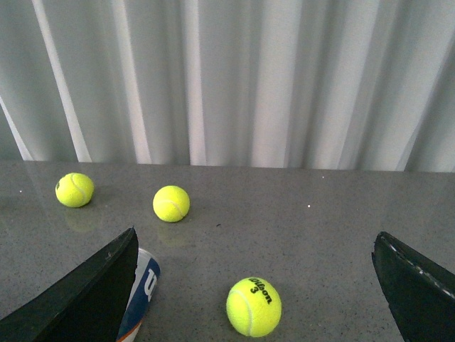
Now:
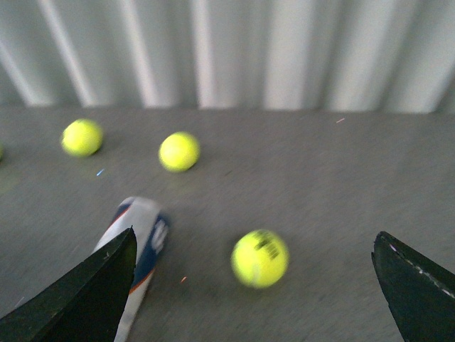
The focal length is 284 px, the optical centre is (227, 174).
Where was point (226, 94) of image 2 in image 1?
[216, 152]
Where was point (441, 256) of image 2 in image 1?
hidden
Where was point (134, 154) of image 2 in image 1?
[125, 206]
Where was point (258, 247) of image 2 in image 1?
[254, 289]
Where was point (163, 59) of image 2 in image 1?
[158, 120]
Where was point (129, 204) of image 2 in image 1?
hidden
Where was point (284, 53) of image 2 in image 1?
[269, 116]
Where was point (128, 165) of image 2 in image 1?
[118, 217]
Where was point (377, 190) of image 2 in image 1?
[363, 240]
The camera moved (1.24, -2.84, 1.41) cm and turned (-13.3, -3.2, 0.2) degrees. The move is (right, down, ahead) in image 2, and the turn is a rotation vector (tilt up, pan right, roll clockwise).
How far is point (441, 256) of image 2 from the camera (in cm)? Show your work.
In image 1: hidden, so can't triangulate
Depth by eye ≈ 39.3 cm
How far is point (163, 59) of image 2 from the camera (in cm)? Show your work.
In image 1: (158, 120)
Lens distortion: small
Corrected for the turn = (158, 120) rotated by (13.3, 3.2, -0.2) degrees = (170, 49)
Shift in y = 49 - 59 = -10 px
Pixels from centre = 49 - 174 = -125 px
Depth = (focal length * move down - pixels from centre * move ahead) / shift = (284 * (-2.84) - (-125) * 1.41) / (-10) = (-806.56 - (-176.25)) / (-10) = -630.31 / (-10) = 63.0 cm
